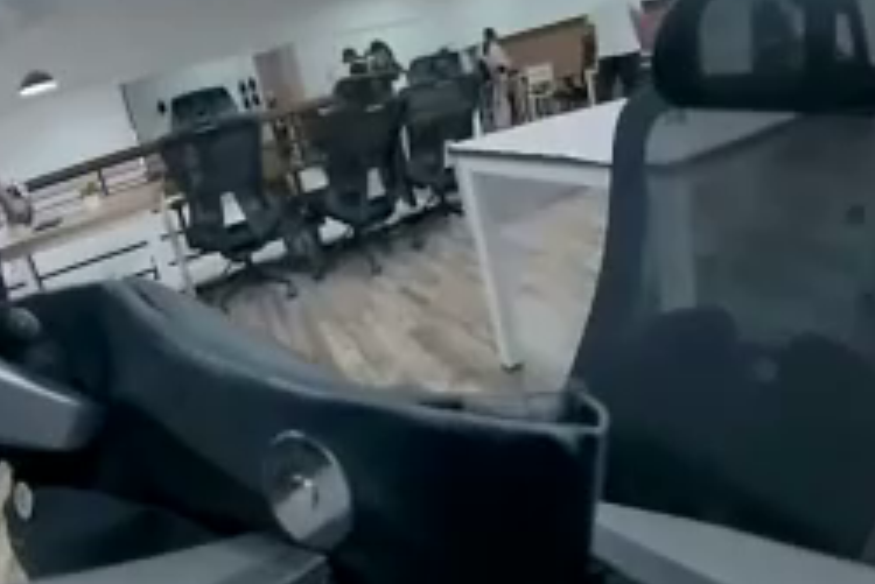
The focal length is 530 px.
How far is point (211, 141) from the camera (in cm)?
253.2
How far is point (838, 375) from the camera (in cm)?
42.2
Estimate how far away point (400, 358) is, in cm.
200.1
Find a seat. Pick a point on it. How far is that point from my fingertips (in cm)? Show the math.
Where the fingertips would meet: pixel (413, 478), depth ≈ 10.7 cm
Seat: pixel (215, 162), depth ≈ 257.1 cm
Ahead = object depth − fingertip depth = 257.1 − 10.7 = 246.4 cm
Right of the fingertips ≈ -118.0 cm
Down from the fingertips ≈ -40.2 cm
Total distance = √(ahead² + right² + down²) = √(246.4² + (-118.0)² + (-40.2)²) = 276.1 cm
